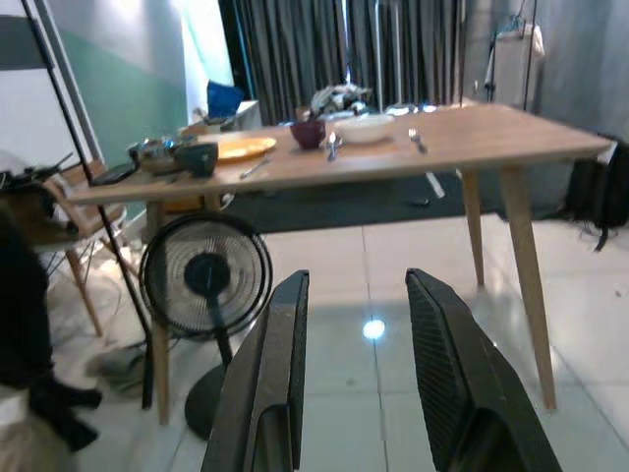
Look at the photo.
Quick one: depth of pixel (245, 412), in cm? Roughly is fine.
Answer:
about 6 centimeters
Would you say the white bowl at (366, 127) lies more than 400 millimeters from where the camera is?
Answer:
yes
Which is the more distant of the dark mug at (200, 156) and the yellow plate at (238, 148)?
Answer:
the yellow plate
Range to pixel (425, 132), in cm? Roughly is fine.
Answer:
about 96 centimeters
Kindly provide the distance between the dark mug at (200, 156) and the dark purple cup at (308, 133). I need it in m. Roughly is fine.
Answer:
about 0.25 meters
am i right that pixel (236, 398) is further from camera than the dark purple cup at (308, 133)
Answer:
no
